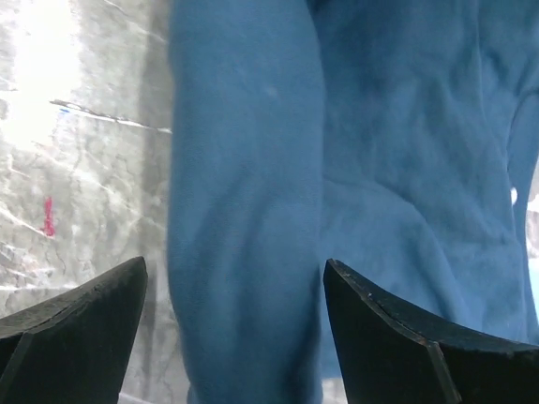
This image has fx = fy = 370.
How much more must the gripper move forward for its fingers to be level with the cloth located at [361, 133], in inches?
3.3 inches

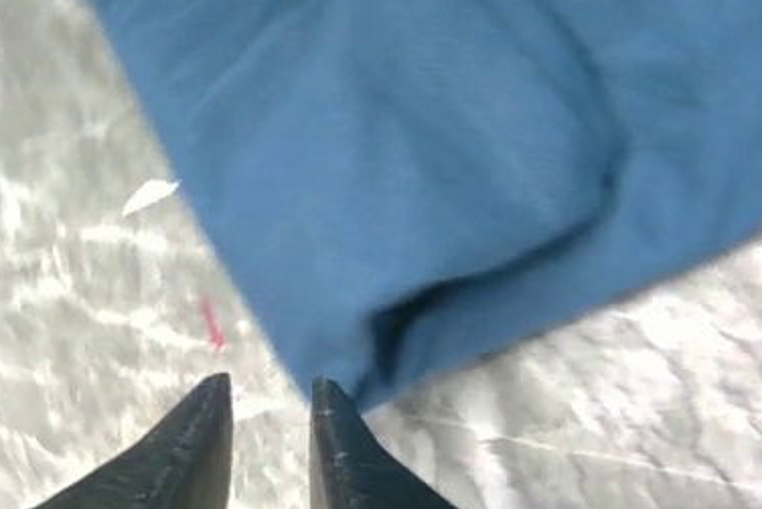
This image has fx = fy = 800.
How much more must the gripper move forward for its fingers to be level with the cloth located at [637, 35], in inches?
3.5 inches

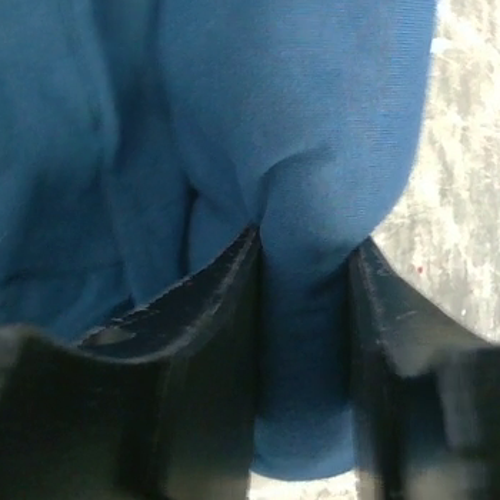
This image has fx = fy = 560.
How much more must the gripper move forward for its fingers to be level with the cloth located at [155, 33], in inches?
1.5 inches

